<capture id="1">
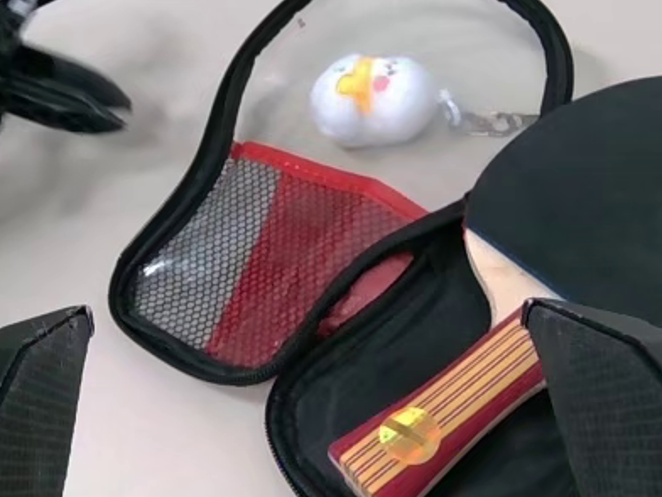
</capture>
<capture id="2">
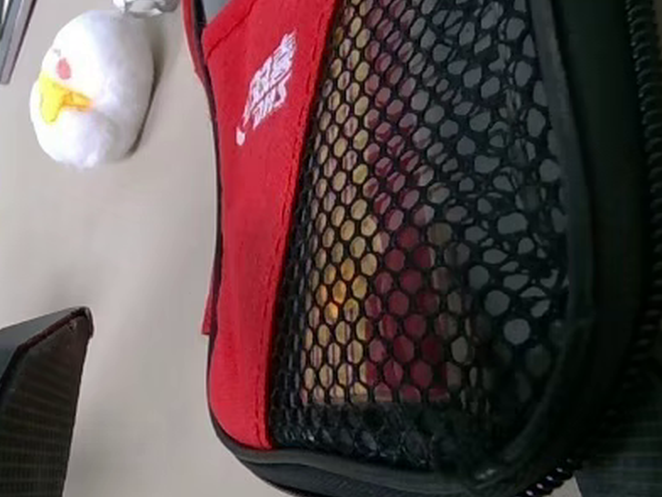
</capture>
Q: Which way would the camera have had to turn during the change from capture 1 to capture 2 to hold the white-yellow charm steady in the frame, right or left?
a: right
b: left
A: b
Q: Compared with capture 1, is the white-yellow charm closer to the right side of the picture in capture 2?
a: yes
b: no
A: b
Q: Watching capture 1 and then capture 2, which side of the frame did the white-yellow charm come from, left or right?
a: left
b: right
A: b
